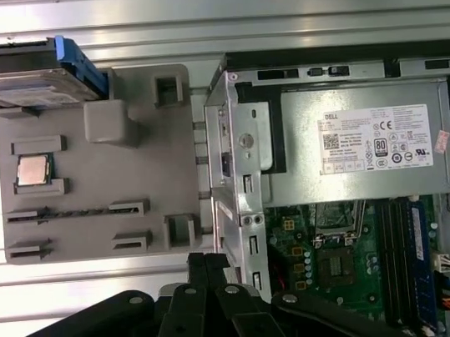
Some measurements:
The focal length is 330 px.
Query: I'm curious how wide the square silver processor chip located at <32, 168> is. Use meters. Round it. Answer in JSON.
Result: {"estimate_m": 0.03}
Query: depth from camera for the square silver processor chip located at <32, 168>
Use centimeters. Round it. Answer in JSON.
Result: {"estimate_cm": 36}
